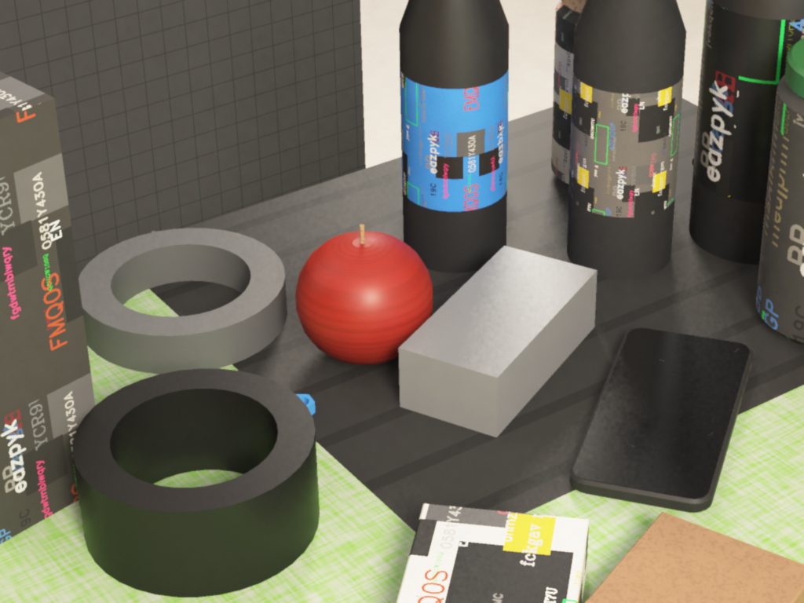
> Measure the phone at pixel column 663, row 421 to the block at pixel column 497, row 340, straight line. Measure in metres. Leave out the unit.
0.091
> What is the depth value of the phone at pixel column 663, row 421, in metres? Leave out the unit.
0.887
> How far is the block at pixel column 497, row 340 from where the picture was taken, in metres? Leave out the unit.
0.901
